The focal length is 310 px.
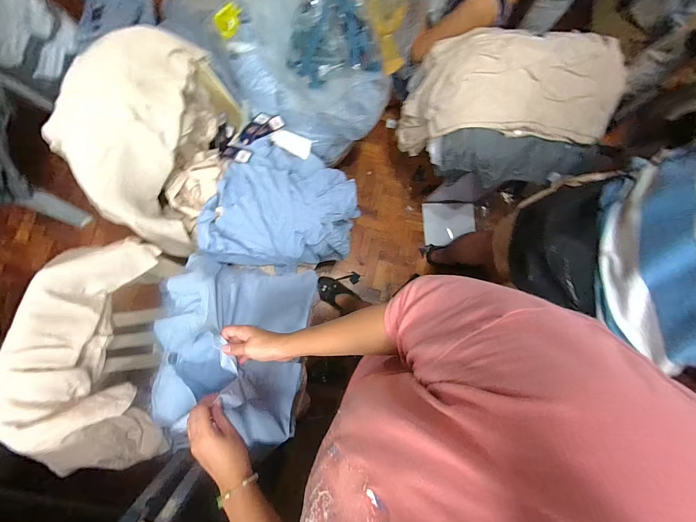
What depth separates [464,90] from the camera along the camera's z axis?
90.2 centimetres

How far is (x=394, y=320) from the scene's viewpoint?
0.386 metres

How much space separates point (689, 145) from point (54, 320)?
107.9cm

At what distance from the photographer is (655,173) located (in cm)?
47.7

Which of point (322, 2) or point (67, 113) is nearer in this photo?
point (67, 113)

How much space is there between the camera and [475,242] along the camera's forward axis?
104.4cm

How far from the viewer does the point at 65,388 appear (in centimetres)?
56.9

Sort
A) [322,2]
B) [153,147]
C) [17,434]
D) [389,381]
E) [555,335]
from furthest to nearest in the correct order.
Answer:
[322,2], [153,147], [17,434], [389,381], [555,335]

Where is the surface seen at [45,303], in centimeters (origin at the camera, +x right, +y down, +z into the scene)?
(-53.3, 7.5, 54.3)

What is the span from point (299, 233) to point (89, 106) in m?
0.510

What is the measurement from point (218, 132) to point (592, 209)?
90.1cm

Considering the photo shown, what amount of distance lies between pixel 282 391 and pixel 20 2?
1611 millimetres

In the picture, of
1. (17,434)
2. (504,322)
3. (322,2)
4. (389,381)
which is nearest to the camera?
(504,322)

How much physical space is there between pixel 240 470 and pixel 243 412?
0.177m

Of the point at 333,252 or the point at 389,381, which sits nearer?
the point at 389,381

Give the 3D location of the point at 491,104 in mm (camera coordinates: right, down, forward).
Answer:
(428, -468, 921)

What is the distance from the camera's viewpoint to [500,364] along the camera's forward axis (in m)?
0.173

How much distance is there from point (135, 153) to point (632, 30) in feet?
7.121

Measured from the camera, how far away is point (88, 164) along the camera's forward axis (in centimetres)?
56.7

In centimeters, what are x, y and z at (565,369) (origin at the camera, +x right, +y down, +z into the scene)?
(10.4, 5.2, 14.8)

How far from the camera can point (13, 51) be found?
108.8cm

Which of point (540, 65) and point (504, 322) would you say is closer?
point (504, 322)

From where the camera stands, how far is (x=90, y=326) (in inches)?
23.90
